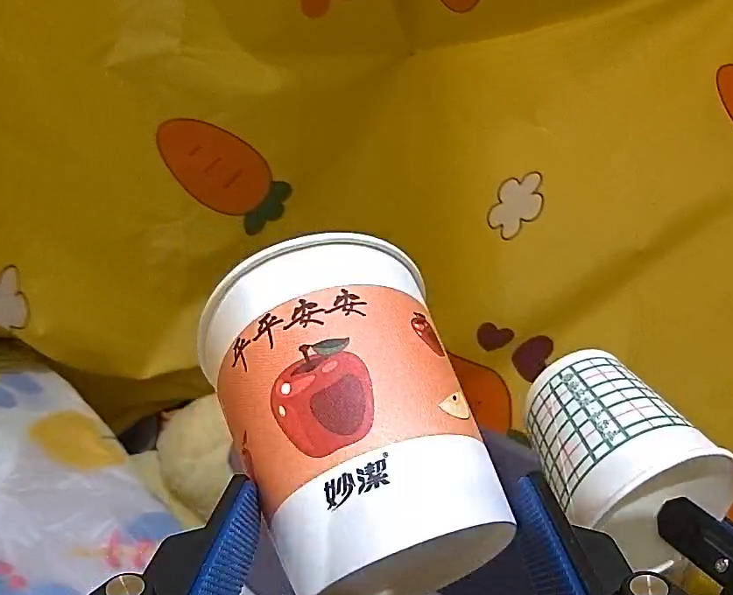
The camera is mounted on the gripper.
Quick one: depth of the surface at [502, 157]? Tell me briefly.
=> I'd estimate 50.6 cm.
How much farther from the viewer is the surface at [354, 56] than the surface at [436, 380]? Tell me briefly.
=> Something like 40.9 cm.
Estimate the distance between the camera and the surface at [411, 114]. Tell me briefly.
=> The camera is 56.4 cm from the surface at [411, 114].
